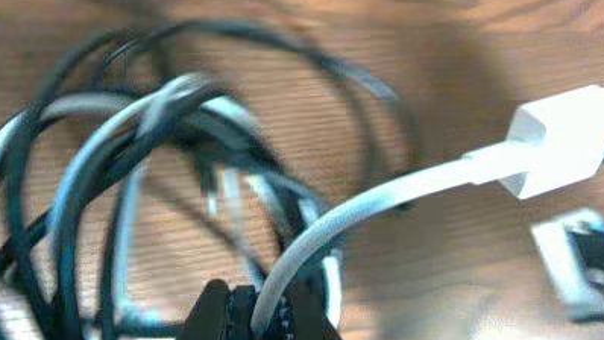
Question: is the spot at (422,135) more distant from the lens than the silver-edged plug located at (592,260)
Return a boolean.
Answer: true

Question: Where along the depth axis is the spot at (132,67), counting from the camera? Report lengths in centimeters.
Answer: approximately 22.8 cm

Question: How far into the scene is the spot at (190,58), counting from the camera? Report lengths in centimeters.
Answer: approximately 24.3 cm

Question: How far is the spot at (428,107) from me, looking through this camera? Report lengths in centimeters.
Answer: approximately 32.6 cm

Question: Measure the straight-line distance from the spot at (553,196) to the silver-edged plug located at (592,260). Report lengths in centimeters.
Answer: approximately 20.4 cm

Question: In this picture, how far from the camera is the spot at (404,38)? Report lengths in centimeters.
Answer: approximately 31.7 cm

